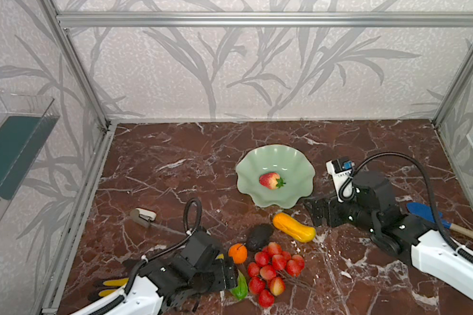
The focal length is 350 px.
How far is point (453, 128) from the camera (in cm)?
121.7
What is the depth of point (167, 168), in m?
1.113
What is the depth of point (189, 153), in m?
1.150
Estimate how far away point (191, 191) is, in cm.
106.0
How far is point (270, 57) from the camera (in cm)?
109.3
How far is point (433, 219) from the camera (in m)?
0.593
